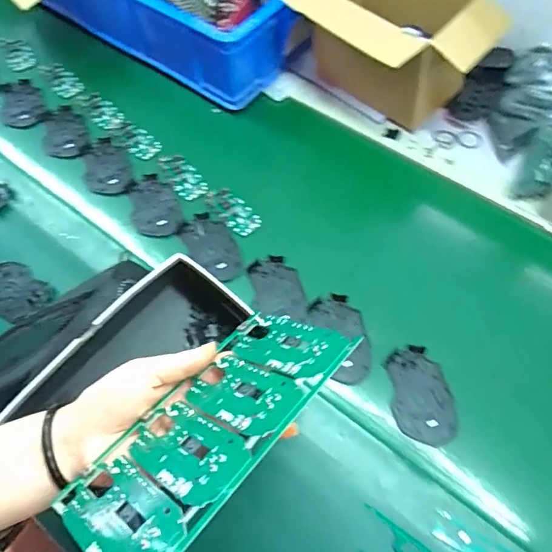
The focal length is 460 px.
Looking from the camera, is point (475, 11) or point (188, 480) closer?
point (188, 480)

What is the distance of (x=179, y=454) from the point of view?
27.8 cm

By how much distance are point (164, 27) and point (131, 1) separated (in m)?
0.079

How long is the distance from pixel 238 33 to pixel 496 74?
1.402 feet

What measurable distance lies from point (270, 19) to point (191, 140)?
0.742 ft

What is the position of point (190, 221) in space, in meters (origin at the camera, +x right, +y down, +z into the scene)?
(-0.128, -0.082, 0.688)

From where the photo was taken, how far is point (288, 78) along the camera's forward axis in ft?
2.693

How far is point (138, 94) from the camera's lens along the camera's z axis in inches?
32.54

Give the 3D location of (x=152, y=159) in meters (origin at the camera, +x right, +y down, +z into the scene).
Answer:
(-0.202, -0.191, 0.753)

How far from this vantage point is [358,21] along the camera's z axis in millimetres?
638

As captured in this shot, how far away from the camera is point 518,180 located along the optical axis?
2.214 ft

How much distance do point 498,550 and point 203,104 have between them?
753 millimetres

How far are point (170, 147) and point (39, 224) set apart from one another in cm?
24.8

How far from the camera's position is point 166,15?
0.711 metres

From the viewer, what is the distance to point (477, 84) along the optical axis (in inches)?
29.81

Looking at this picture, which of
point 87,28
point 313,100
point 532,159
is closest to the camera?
point 532,159

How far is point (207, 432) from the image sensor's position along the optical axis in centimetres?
28.4

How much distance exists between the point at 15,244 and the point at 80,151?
193 millimetres

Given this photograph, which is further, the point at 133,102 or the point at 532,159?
the point at 133,102

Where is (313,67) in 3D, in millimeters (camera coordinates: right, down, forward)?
(67, -370, 818)

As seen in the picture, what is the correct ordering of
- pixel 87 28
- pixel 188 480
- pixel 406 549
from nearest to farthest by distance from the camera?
pixel 188 480 < pixel 406 549 < pixel 87 28

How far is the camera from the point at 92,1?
32.77 inches

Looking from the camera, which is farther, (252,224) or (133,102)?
(133,102)
